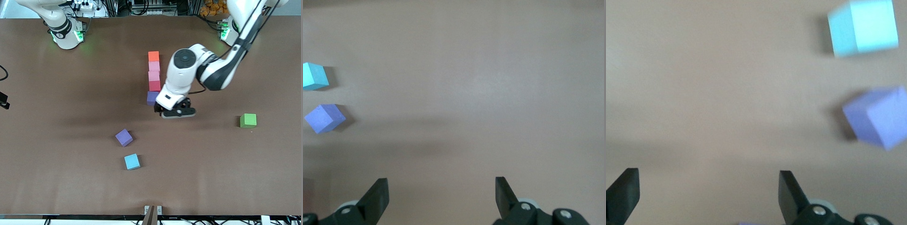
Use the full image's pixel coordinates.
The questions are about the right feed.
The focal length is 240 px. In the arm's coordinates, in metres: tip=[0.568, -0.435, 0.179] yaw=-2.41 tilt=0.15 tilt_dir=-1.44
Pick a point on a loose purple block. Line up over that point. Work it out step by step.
Loose purple block: at (883, 116)
Where the gripper would land: (707, 139)
Offset right in the picture ≈ 0.227 m
Offset up in the picture ≈ 0.031 m
Picture right, in the arm's axes = (cos(yaw), sin(yaw)) = (cos(-2.41), sin(-2.41)) = (-0.744, -0.668)
Picture up, in the arm's axes = (-sin(yaw), cos(yaw)) = (0.668, -0.744)
Move = offset right · picture right + offset up · picture up = 0.227 · (-0.744, -0.668) + 0.031 · (0.668, -0.744) = (-0.148, -0.175) m
New position = tip + move = (0.568, -0.435) + (-0.148, -0.175) = (0.420, -0.610) m
Distance to move = √((-0.148)² + (-0.175)²) = 0.229 m
Lined up already (within 0.02 m)? 0.229 ≥ 0.02, so no
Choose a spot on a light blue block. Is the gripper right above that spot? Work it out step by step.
Light blue block: at (863, 24)
Where the gripper would land: (707, 139)
Offset right in the picture ≈ 0.204 m
Offset up in the picture ≈ 0.150 m
Picture right, in the arm's axes = (cos(yaw), sin(yaw)) = (cos(-2.41), sin(-2.41)) = (-0.744, -0.668)
Picture up, in the arm's axes = (-sin(yaw), cos(yaw)) = (0.668, -0.744)
Move = offset right · picture right + offset up · picture up = 0.204 · (-0.744, -0.668) + 0.150 · (0.668, -0.744) = (-0.052, -0.248) m
New position = tip + move = (0.568, -0.435) + (-0.052, -0.248) = (0.516, -0.683) m
Distance to move = √((-0.052)² + (-0.248)²) = 0.253 m
Lined up (within 0.02 m)? 0.253 ≥ 0.02, so no
